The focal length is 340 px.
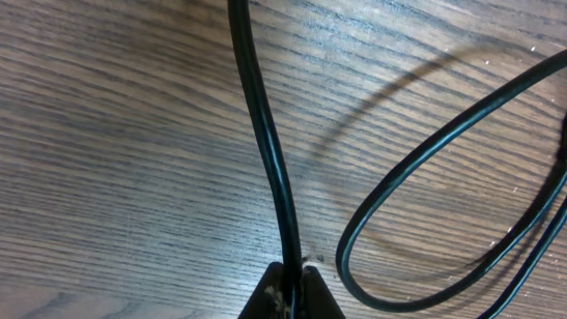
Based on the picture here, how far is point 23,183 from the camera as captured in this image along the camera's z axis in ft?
0.457

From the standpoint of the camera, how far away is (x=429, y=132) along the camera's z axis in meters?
0.142

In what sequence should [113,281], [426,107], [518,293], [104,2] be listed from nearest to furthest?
[104,2]
[426,107]
[113,281]
[518,293]

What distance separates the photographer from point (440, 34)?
5.04 inches

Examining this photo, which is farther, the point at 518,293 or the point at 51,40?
the point at 518,293

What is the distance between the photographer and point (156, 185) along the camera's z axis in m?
0.143

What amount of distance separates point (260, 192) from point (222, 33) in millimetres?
66

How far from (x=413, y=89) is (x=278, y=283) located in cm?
9.7

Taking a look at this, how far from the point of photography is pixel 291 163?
0.143 metres

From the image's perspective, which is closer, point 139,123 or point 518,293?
point 139,123

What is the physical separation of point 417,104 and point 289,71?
55 millimetres

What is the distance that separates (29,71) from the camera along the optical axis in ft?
0.408

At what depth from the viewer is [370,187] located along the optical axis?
15.0 cm

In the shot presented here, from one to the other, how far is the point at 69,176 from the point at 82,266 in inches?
1.76

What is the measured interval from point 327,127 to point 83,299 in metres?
0.140

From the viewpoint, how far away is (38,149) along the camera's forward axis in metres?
0.135

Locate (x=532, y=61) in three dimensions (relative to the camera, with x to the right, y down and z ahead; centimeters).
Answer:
(10.3, -4.1, 13.4)

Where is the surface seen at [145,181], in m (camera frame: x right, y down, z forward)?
(-0.057, 0.009, 0.142)

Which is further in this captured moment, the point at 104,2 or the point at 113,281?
the point at 113,281

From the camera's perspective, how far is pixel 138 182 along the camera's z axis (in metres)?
0.142

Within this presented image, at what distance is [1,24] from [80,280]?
109 mm

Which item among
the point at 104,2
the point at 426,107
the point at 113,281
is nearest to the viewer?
the point at 104,2

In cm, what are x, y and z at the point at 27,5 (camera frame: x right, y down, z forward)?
(-8.6, -5.2, 11.7)
